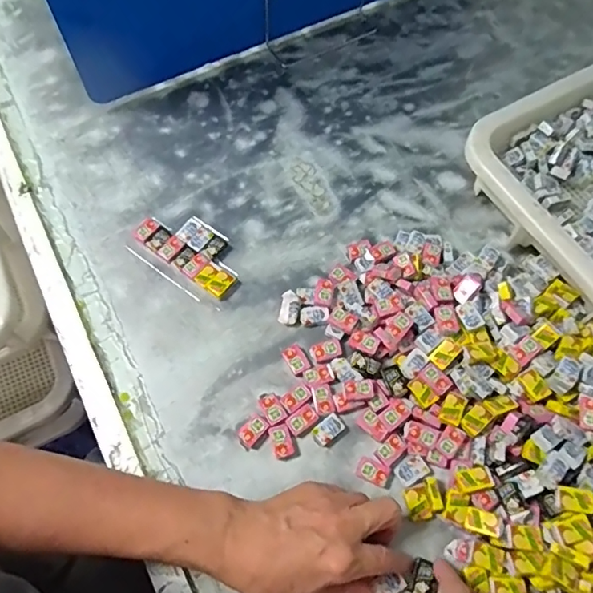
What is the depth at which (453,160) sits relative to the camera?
1.895 feet

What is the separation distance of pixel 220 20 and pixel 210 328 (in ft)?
1.440

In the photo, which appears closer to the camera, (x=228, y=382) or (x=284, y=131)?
(x=228, y=382)

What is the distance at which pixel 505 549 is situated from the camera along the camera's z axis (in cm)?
38.6

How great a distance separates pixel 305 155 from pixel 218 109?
0.129 metres

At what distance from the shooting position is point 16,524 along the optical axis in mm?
305

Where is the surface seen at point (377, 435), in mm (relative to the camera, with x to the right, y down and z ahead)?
(69, 120, 433)

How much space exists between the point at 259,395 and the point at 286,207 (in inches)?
8.33

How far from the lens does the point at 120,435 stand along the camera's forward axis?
1.430ft

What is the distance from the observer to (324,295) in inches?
18.97

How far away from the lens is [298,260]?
0.517 m

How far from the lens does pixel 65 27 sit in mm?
517

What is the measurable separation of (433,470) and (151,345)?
0.279 metres

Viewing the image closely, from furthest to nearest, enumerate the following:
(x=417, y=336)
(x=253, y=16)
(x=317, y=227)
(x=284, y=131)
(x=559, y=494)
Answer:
(x=253, y=16) > (x=284, y=131) > (x=317, y=227) > (x=417, y=336) > (x=559, y=494)

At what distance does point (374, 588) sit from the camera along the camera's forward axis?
0.380m

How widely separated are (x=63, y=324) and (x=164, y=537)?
24.6cm

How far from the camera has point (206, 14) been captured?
64.3 centimetres

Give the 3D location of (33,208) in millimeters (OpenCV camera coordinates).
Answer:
(-288, -96, 548)

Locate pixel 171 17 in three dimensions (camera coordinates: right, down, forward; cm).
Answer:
(-15.2, -34.0, 61.1)

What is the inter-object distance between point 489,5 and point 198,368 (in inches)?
25.43

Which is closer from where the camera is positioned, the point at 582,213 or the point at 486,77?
the point at 582,213

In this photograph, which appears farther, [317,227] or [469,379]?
[317,227]

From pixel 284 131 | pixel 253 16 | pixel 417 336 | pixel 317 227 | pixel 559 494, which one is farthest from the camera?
pixel 253 16
